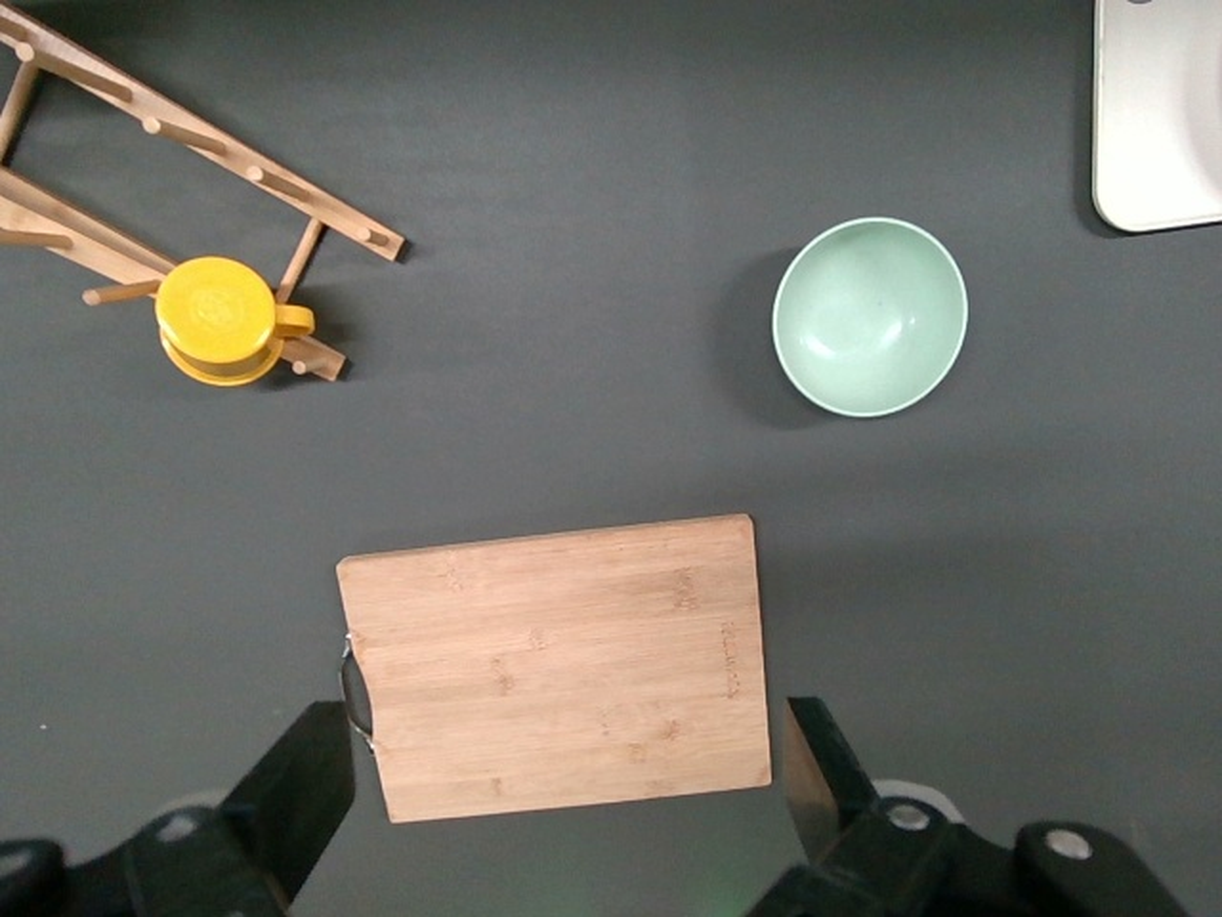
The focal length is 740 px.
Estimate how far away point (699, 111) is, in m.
0.53
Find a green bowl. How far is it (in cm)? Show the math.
Position in the image: (871, 300)
Opposite edges: (870, 218), (870, 415)
Size in the image = 415 − 218 = 197 px
Physical size ≈ 13.7 cm
Distance from the camera = focal length × physical size ÷ size in the image = 740 × 13.7 ÷ 197 = 51.5 cm
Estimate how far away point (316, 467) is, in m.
0.58
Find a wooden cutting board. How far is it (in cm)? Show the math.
Position in the image: (579, 667)
Opposite edges: (367, 690), (760, 649)
Size in the image = √((760 − 367)² + (690 − 649)²) = 395 px
Physical size ≈ 32.4 cm
Distance from the camera = focal length × physical size ÷ size in the image = 740 × 32.4 ÷ 395 = 60.7 cm
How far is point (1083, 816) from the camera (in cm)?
64.9
